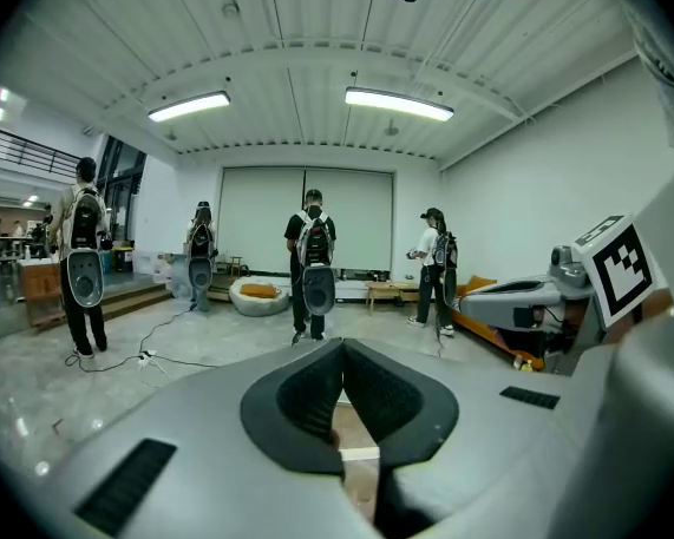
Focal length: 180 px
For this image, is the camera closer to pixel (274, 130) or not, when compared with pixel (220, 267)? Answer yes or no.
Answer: Yes.
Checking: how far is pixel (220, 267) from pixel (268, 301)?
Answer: 1.66 m.
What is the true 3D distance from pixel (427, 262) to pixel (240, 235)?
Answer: 3.59 m.
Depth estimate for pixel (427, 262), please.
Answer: 2.30 m.
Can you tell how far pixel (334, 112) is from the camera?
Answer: 2.06 m.
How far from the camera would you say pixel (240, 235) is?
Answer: 3.48 m.
